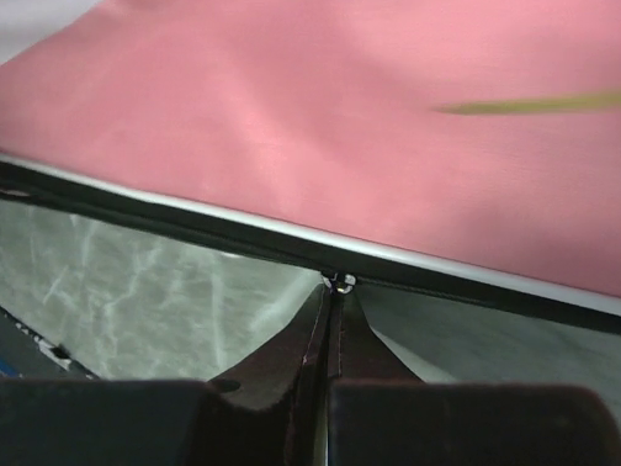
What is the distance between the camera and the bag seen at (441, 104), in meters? 0.103
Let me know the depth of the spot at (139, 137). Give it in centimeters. 16.1
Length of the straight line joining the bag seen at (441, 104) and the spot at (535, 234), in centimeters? 3.5
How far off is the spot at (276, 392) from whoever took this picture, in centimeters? 6.9
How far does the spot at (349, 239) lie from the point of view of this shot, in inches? 5.3
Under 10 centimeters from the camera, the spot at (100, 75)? no
